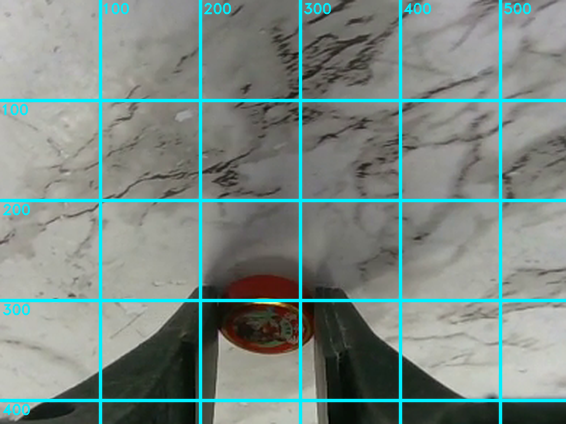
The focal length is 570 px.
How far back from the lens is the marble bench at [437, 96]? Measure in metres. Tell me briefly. It's about 0.114 metres away.
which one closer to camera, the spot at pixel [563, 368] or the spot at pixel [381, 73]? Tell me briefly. The spot at pixel [381, 73], by the look of it.
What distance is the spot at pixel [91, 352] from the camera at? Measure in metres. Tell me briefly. Looks like 0.170 metres.
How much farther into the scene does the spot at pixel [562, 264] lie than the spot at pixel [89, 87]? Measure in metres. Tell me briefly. Looks like 0.034 metres.
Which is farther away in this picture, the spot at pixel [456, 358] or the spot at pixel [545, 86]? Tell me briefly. It's the spot at pixel [456, 358].
